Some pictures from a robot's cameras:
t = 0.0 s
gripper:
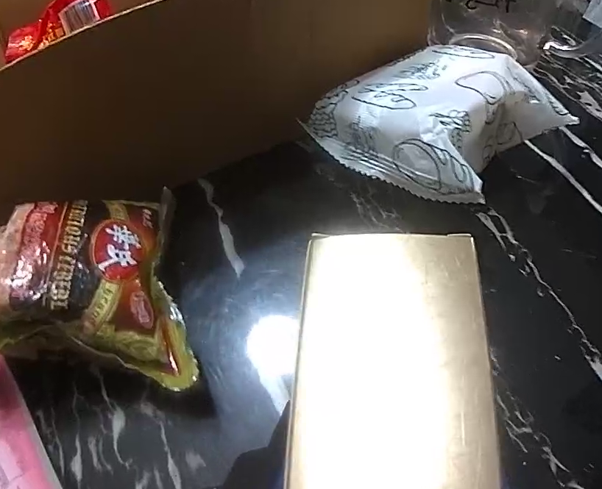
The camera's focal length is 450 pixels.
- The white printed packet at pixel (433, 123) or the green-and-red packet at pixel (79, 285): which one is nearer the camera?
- Pretty sure it's the green-and-red packet.
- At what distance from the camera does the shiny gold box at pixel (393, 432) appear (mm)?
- About 83 mm from the camera.
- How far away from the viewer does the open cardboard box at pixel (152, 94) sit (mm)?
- Approximately 156 mm.
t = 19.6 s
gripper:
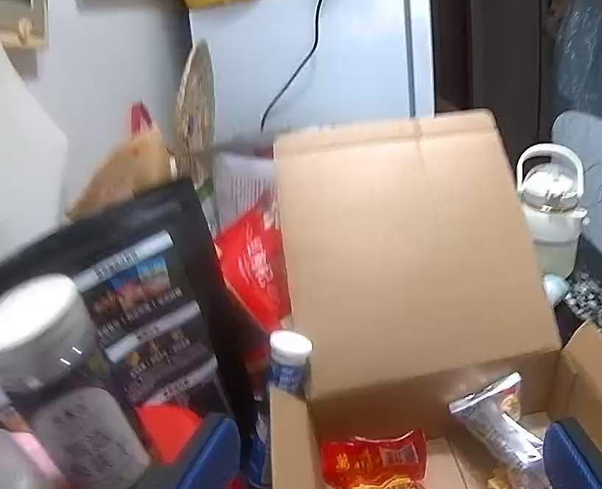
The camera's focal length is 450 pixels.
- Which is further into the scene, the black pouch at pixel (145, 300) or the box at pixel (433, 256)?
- The box is deeper.
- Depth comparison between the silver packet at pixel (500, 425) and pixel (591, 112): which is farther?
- Pixel (591, 112) is deeper.
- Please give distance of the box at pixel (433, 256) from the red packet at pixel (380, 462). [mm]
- It comes to 183 mm.
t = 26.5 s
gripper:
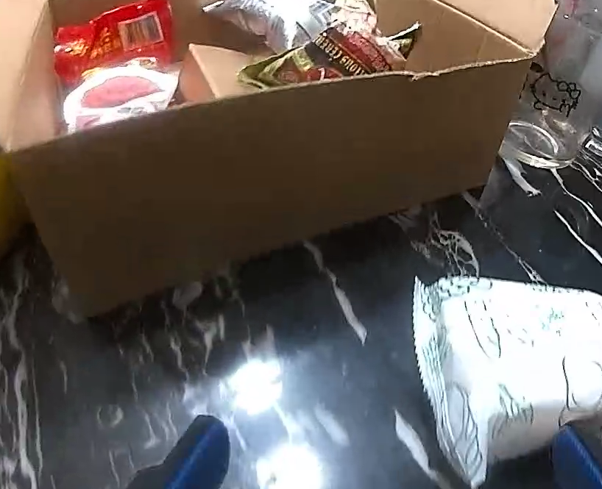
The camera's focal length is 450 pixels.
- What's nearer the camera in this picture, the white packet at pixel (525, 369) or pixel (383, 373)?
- Pretty sure it's the white packet at pixel (525, 369).
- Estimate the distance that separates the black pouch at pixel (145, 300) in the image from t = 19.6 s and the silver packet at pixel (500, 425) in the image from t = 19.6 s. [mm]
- approx 281 mm
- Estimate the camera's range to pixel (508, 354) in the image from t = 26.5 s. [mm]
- Close to 127 mm.
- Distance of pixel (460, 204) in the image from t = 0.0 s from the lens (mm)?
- 174 mm, roughly.
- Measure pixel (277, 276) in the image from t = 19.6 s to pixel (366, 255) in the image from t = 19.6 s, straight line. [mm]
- Close to 118 mm.
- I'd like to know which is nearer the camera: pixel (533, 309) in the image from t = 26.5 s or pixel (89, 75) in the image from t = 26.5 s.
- Pixel (533, 309) in the image from t = 26.5 s, it seems.
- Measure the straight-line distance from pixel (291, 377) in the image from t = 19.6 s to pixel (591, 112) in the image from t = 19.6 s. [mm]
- I get 2067 mm.
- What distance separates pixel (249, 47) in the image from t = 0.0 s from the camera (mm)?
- The camera is 159 mm from pixel (249, 47) in the image from t = 0.0 s.
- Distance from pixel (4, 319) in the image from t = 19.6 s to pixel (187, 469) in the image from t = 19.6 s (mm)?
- ~139 mm
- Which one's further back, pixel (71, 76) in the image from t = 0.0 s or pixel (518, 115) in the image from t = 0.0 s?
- Pixel (518, 115) in the image from t = 0.0 s is further.
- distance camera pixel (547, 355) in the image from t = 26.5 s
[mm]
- The camera is 124 mm from pixel (547, 355) in the image from t = 26.5 s.
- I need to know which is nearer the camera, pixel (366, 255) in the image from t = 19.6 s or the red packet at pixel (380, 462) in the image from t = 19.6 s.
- Should be the red packet at pixel (380, 462) in the image from t = 19.6 s.
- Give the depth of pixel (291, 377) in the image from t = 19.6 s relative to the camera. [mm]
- Roughly 339 mm.
